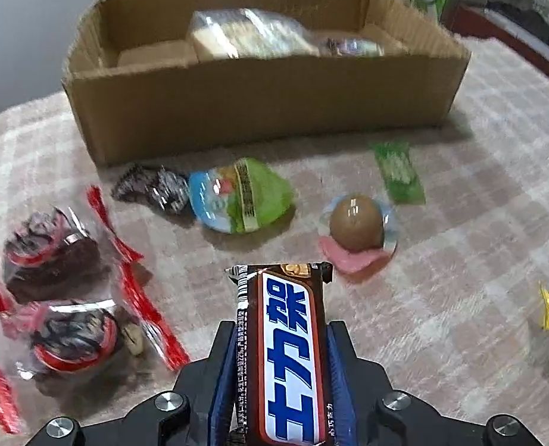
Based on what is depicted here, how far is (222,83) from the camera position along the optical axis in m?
0.178

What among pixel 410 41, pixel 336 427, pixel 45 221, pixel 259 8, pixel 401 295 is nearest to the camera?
pixel 336 427

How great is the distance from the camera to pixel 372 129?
0.782ft

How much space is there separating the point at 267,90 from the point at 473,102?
0.212m

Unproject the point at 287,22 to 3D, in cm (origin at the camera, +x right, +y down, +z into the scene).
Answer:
(0.9, -16.0, 26.2)

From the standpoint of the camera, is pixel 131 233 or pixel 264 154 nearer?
pixel 131 233

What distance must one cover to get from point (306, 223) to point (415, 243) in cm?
5.9

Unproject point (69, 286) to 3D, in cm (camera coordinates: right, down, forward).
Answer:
(-9.2, 2.7, 14.5)

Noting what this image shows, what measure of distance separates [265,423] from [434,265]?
0.125 metres

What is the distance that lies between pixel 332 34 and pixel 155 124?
0.229 m

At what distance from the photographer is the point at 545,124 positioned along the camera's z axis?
0.285 meters

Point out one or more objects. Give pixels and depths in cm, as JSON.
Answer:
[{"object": "box", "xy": [266, 104], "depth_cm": 19.8}, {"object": "chocolate bar", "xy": [287, 360], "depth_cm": 10.0}, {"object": "table", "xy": [468, 271], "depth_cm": 17.2}]

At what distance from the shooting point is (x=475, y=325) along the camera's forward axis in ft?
0.499

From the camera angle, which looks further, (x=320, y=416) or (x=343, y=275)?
(x=343, y=275)

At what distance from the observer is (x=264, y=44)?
22.8 cm

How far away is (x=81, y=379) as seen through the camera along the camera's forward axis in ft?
0.361

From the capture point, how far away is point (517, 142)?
257mm

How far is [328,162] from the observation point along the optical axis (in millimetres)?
217
